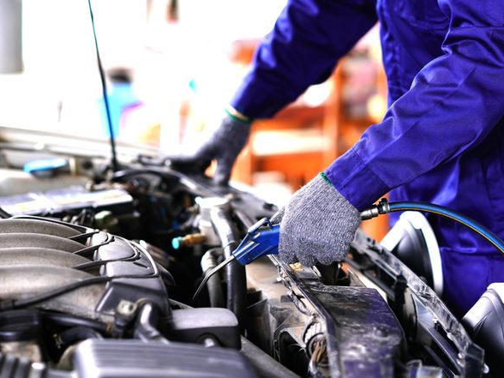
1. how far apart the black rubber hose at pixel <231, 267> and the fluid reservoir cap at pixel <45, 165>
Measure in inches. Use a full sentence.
distance from the black rubber hose at pixel <231, 267> to the fluid reservoir cap at pixel <45, 165> is roughly 22.1 in
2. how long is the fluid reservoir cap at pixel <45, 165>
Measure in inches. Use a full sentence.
The actual length of the fluid reservoir cap at pixel <45, 165> is close to 3.1 in.
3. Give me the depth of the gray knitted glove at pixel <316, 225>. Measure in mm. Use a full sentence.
From where the picture was taken, the gray knitted glove at pixel <316, 225> is about 1317 mm away.
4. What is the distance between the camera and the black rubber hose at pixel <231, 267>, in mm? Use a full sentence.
The z-distance from the camera to the black rubber hose at pixel <231, 267> is 1347 mm.
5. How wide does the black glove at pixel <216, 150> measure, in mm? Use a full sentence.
To grasp the black glove at pixel <216, 150>, the gripper must open about 85 mm.
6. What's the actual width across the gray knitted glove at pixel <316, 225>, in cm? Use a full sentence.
The estimated width of the gray knitted glove at pixel <316, 225> is 10.2 cm.
